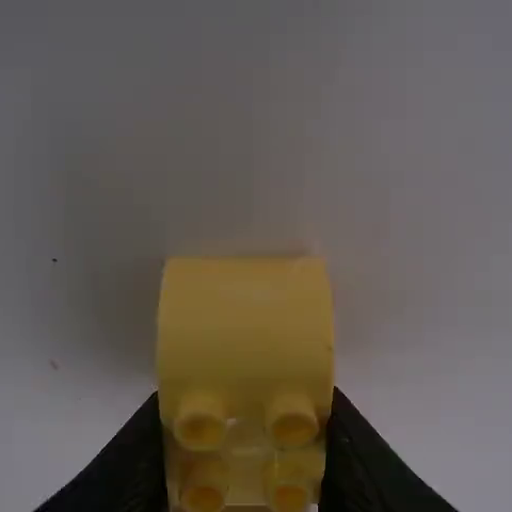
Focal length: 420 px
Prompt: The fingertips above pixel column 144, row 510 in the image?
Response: yes

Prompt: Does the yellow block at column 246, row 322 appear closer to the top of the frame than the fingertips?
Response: yes

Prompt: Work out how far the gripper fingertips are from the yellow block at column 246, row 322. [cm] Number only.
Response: 3.1

